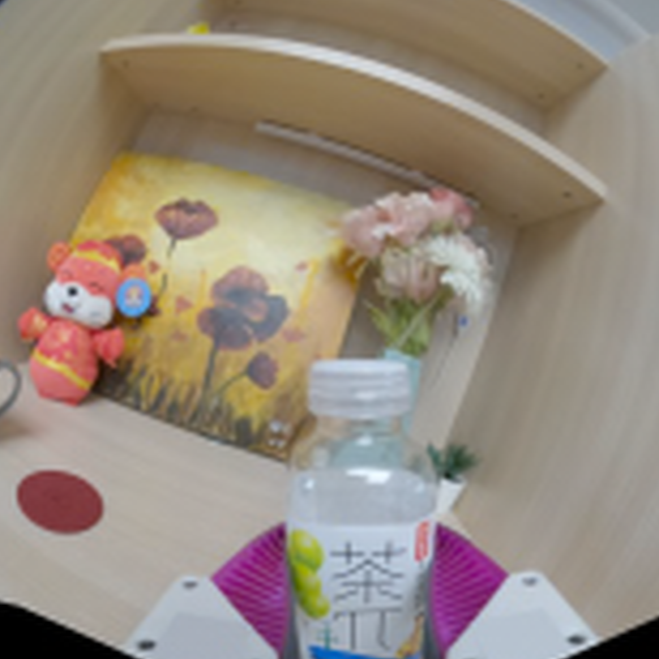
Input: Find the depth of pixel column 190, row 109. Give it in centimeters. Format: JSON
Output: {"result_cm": 55.7}
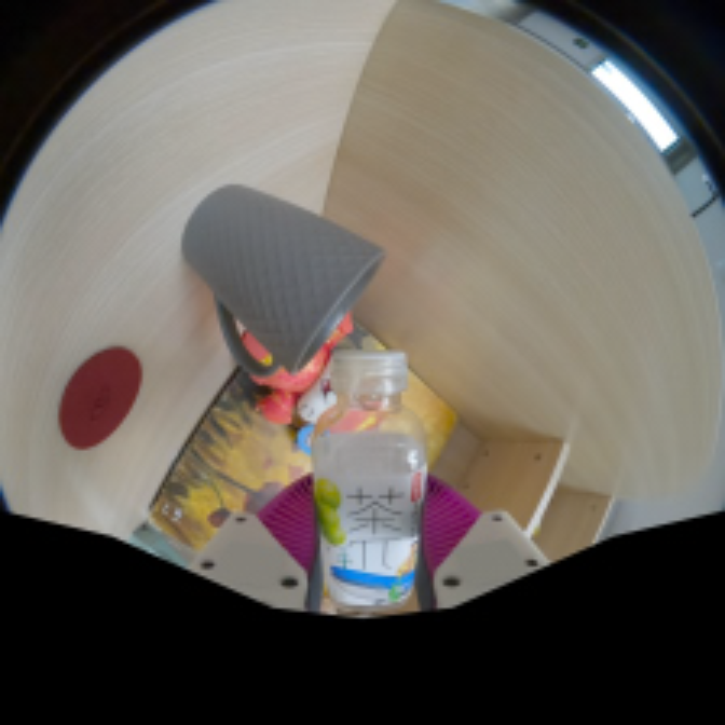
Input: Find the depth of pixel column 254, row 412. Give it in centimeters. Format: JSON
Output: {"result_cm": 40.1}
